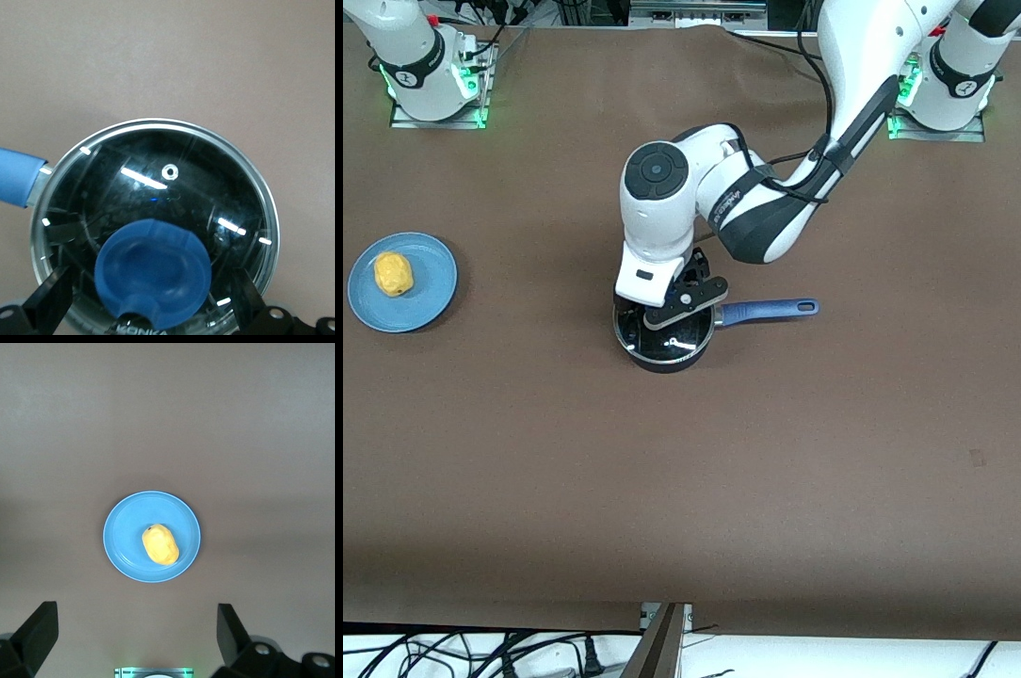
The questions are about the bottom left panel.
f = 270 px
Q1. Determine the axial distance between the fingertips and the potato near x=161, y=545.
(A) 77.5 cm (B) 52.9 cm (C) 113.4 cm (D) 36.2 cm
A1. D

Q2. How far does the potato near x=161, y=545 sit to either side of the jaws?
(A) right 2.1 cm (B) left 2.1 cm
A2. A

